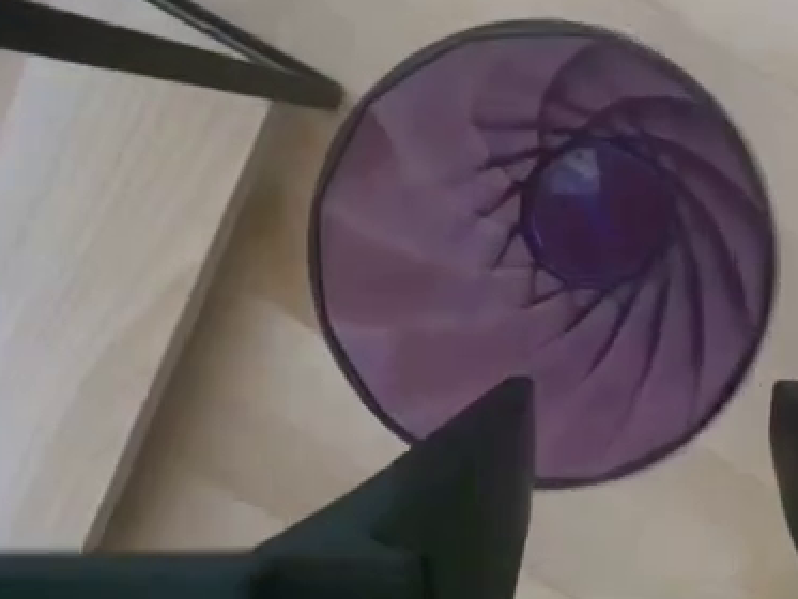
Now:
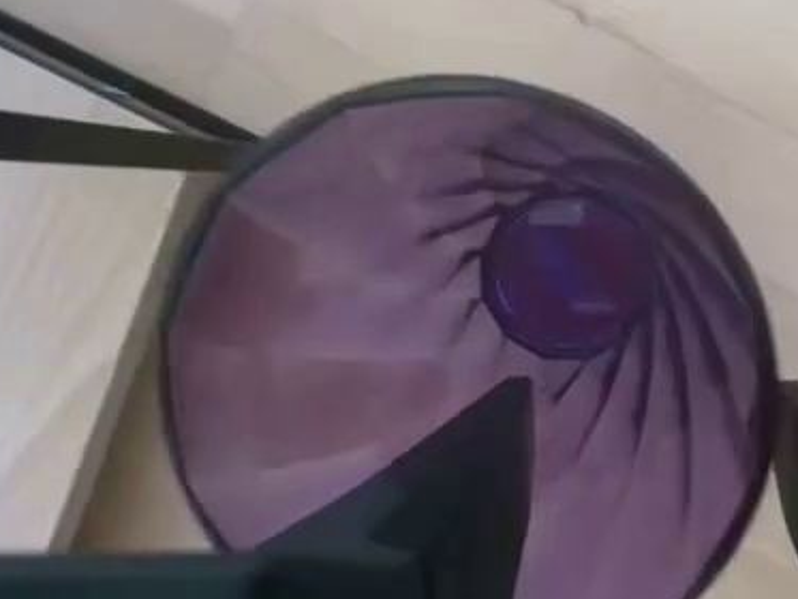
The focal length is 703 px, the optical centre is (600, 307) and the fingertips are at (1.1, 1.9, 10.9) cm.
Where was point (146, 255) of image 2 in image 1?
[235, 169]
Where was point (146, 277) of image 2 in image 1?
[234, 187]
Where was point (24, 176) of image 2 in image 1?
[129, 94]
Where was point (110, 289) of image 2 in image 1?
[205, 194]
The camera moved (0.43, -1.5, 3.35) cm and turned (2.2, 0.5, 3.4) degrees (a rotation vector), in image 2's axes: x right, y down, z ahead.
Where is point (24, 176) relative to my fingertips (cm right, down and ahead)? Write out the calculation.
Same point in image 1: (129, 94)
Lens distortion: small
Corrected for the turn = (129, 94) rotated by (-2.2, -0.5, -3.4) degrees = (114, 150)
Parallax in x = 114 − 24 = 90 px
Pixels from centre = 114 − 600 = -486 px
Depth = (focal length × move right − pixels from centre × move ahead) / parallax = (703 × 0.43 − (-486) × 3.35) / 90 = (302.29 − (-1628.1)) / 90 = 1930.39 / 90 = 21.4 cm
Right of the camera ≈ -17.8 cm
Down from the camera ≈ -4.0 cm
From the fingertips = (right, down, depth) − fingertips = (-17.8, -4.0, 21.4) − (1.1, 1.9, 10.9) = (-18.9, -5.9, 10.5) cm
Between the fingers? no
